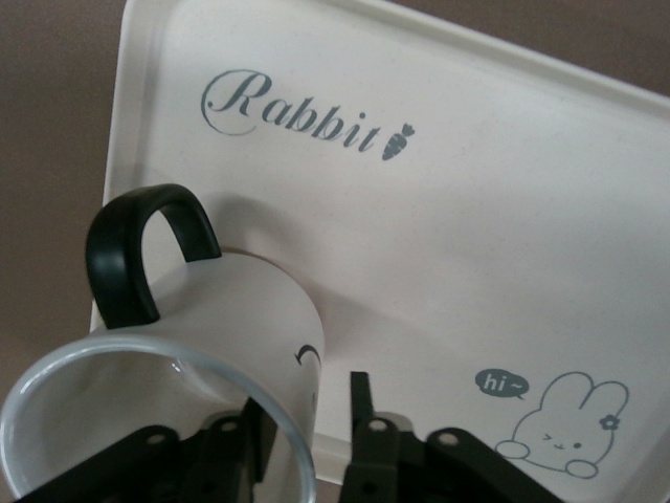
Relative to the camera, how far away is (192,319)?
12.3 centimetres

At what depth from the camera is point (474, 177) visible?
0.172 meters

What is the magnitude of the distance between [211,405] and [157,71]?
0.512 ft

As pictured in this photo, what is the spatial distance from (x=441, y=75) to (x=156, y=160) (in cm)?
12.4

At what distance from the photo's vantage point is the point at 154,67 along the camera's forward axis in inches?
6.40

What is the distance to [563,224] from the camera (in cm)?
17.6

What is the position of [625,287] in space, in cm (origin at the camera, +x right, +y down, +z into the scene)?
(13.2, 1.5, 18.5)

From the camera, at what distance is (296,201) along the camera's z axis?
0.585 ft

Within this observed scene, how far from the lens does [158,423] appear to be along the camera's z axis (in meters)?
0.175

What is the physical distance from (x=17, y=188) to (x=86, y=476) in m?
0.149

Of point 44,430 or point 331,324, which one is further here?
point 331,324

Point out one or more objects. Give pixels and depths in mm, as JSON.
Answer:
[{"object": "cup", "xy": [225, 346], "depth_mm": 115}]

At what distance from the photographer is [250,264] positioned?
0.176 metres

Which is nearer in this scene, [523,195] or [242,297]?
[242,297]

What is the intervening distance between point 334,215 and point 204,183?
0.192ft

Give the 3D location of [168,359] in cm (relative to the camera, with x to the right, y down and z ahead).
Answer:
(-7.9, 4.8, 18.8)

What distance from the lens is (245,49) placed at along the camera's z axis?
0.159 metres
